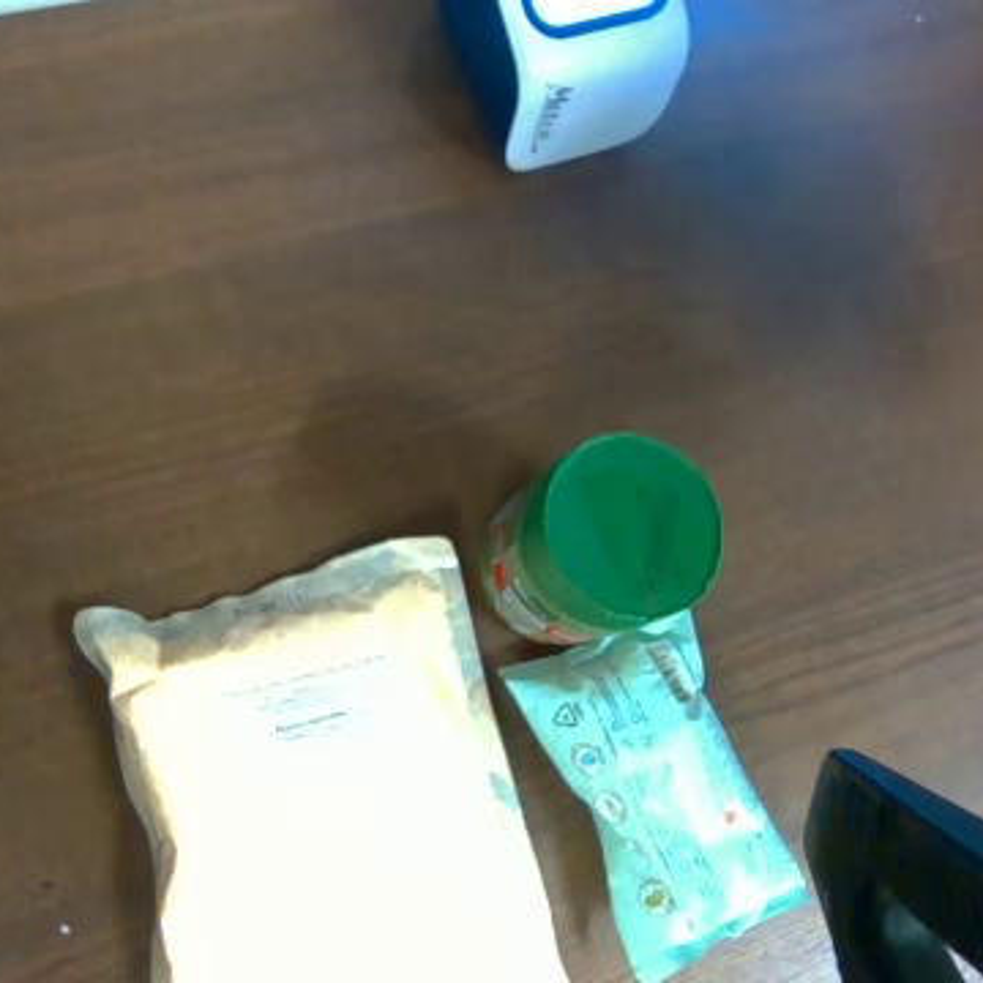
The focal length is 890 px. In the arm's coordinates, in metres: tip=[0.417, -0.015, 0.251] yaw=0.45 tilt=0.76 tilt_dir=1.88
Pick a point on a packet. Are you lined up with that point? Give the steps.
Packet: pixel (309, 741)
Going straight down, the gripper lands at: (284, 774)
Offset right in the image ≈ 0.009 m
Offset up in the image ≈ 0.012 m
Image right, in the arm's axes = (cos(yaw), sin(yaw)) = (cos(0.45), sin(0.45)) = (0.900, 0.435)
Image up, in the arm's axes = (-sin(yaw), cos(yaw)) = (-0.435, 0.900)
Move = offset right × image right + offset up × image up = 0.009 × (0.900, 0.435) + 0.012 × (-0.435, 0.900) = (0.003, 0.015) m
New position = tip + move = (0.417, -0.015) + (0.003, 0.015) = (0.420, 0.000) m
Length of the move = √(0.003² + 0.015²) = 0.015 m
Lined up (within 0.02 m)? 0.015 < 0.02, so yes
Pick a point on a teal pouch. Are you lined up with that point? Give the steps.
Teal pouch: pixel (705, 875)
Going straight down, the gripper lands at: (284, 774)
Offset right in the image ≈ 0.154 m
Offset up in the image ≈ -0.033 m
Image right, in the arm's axes = (cos(yaw), sin(yaw)) = (cos(0.45), sin(0.45)) = (0.900, 0.435)
Image up, in the arm's axes = (-sin(yaw), cos(yaw)) = (-0.435, 0.900)
Move = offset right × image right + offset up × image up = 0.154 × (0.900, 0.435) + (-0.033) × (-0.435, 0.900) = (0.153, 0.037) m
New position = tip + move = (0.417, -0.015) + (0.153, 0.037) = (0.570, 0.022) m
Length of the move = √(0.153² + 0.037²) = 0.157 m
Lined up (within 0.02 m)? 0.157 ≥ 0.02, so no
